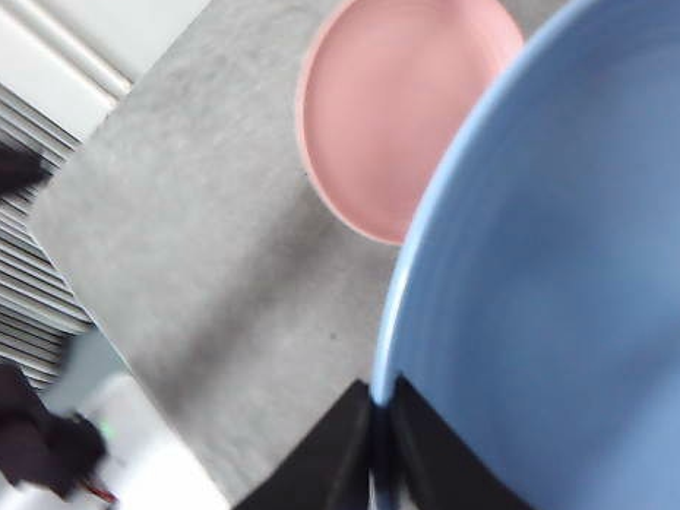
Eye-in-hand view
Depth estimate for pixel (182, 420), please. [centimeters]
59.1 centimeters
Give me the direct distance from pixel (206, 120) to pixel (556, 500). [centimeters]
66.2 centimeters
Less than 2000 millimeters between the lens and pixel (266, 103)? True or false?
True
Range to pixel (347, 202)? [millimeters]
485 millimeters
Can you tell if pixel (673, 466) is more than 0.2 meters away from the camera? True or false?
False
